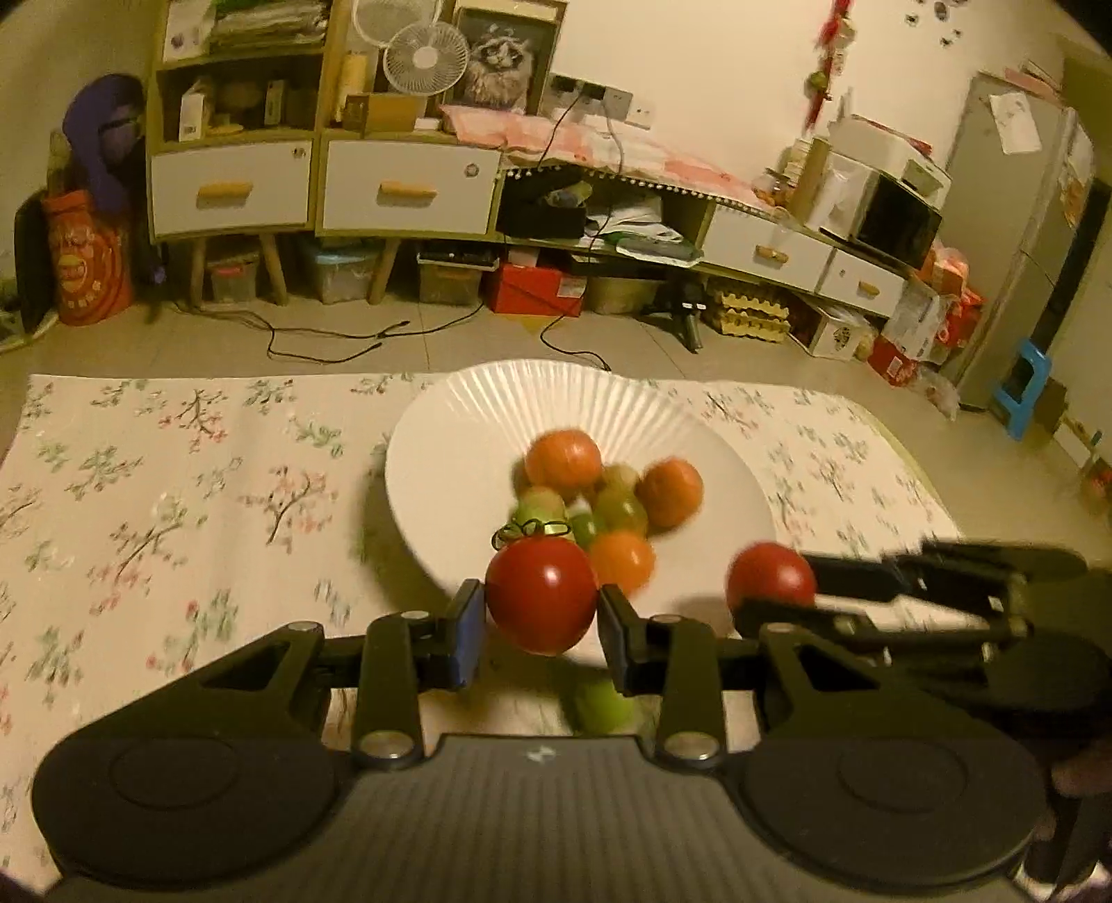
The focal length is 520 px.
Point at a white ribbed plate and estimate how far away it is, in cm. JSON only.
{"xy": [457, 443], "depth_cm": 27.8}
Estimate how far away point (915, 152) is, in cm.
101.0
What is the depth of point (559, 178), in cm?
98.8
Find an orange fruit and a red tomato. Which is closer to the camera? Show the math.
Orange fruit: pixel (669, 490), depth ≈ 26.9 cm
Red tomato: pixel (542, 587), depth ≈ 14.3 cm
Comparison: 14.3 < 26.9
Closer: red tomato
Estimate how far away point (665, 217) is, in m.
1.219
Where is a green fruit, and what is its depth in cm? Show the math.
Position in the image: (619, 509)
Endpoints: (594, 507), (645, 512)
Size in pixels = √((645 − 594)² + (512 − 507)²) = 51 px
True size ≈ 2.8 cm
Distance from the camera = focal length × true size / size in pixels = 520 × 2.8 / 51 = 28.5 cm
